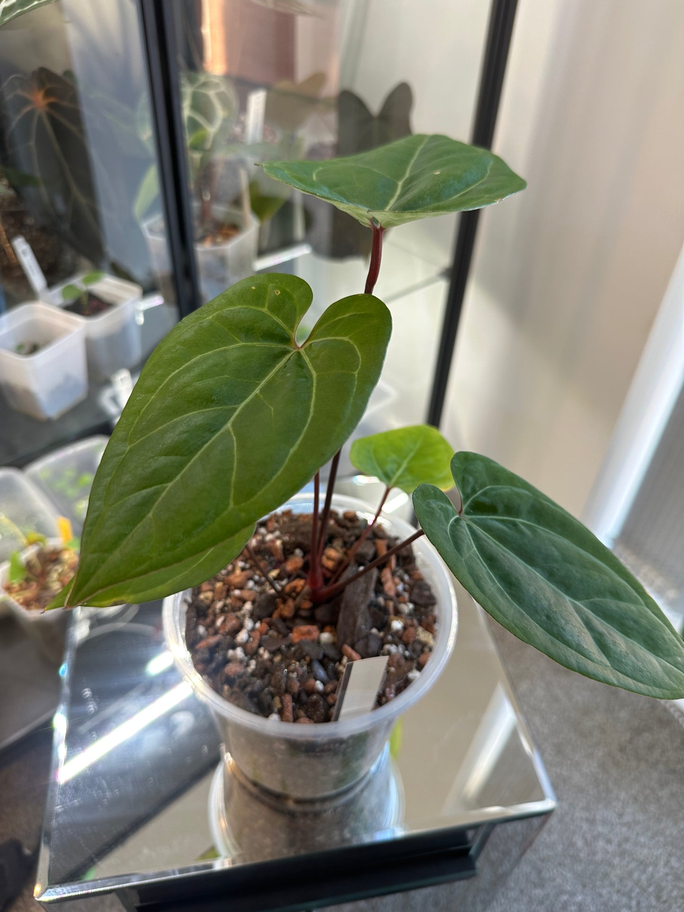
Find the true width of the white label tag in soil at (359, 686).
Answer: Just about 1.6 cm.
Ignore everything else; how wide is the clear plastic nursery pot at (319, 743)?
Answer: Maybe 13.2 cm.
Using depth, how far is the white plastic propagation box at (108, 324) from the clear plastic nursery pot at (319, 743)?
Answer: Looks like 36.3 cm.
